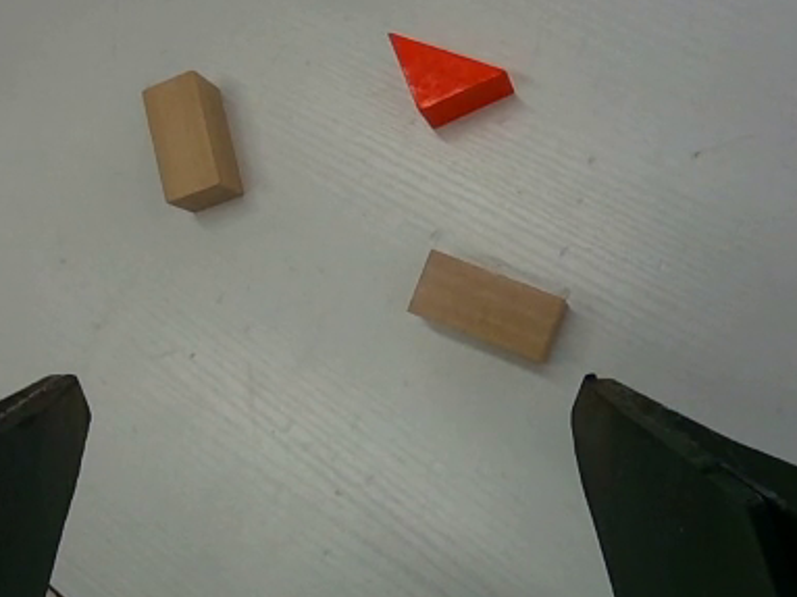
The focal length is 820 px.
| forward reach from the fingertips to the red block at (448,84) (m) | 0.16 |
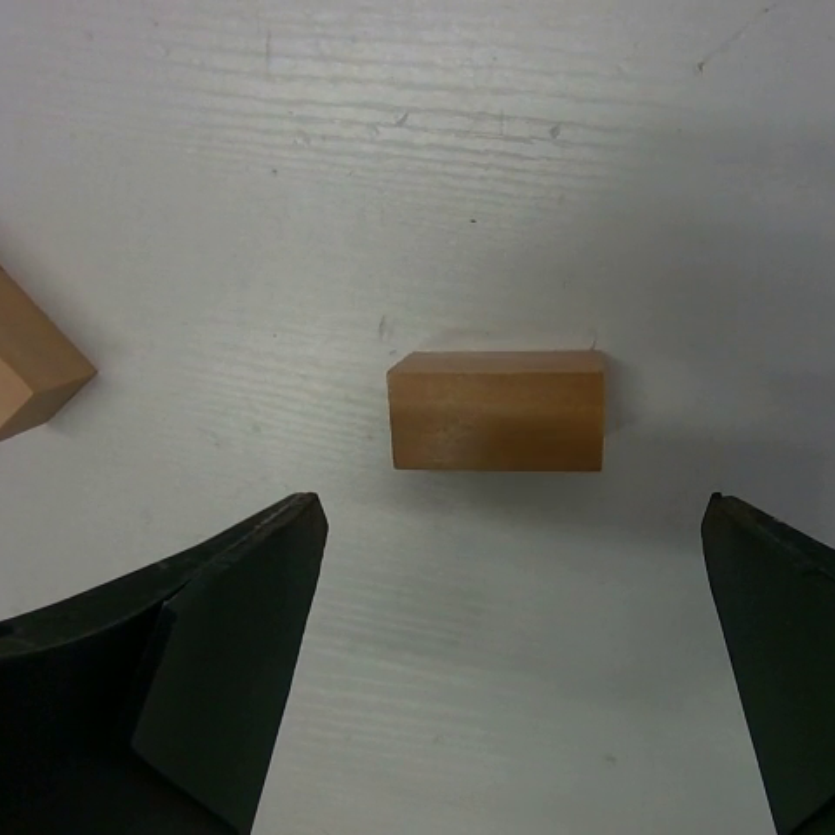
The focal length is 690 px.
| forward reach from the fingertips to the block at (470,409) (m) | 0.02 |
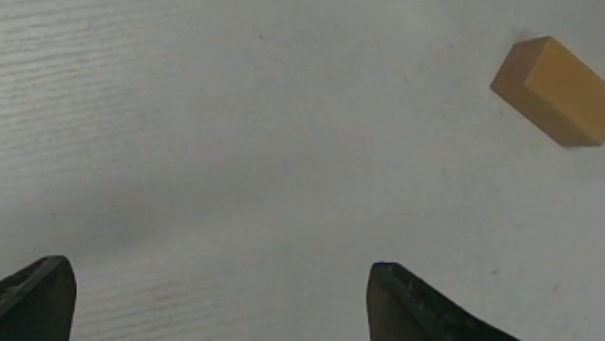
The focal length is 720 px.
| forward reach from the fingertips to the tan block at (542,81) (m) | 0.15 |
